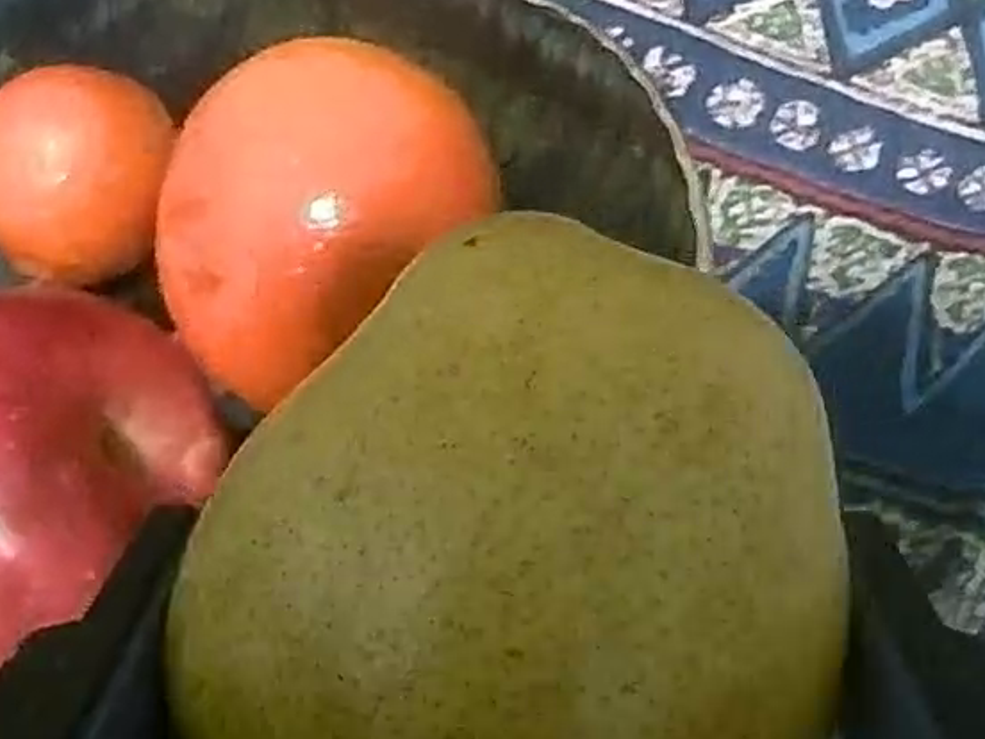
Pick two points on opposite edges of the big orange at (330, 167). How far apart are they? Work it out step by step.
Physical size: about 6.1 cm
Edges: (169, 312), (434, 75)
Size in the image = sqrt((434 - 169)^2 + (312 - 75)^2) = 356 px
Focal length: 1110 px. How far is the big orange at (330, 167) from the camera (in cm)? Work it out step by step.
Distance from the camera = focal length * physical size / size in the image = 1110 * 6.1 / 356 = 19.0 cm
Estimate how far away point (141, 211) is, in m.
0.21
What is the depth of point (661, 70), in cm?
23.2
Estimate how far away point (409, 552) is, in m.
0.08
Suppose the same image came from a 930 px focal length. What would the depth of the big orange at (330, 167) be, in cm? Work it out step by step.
Distance from the camera = focal length * physical size / size in the image = 930 * 6.1 / 356 = 15.9 cm
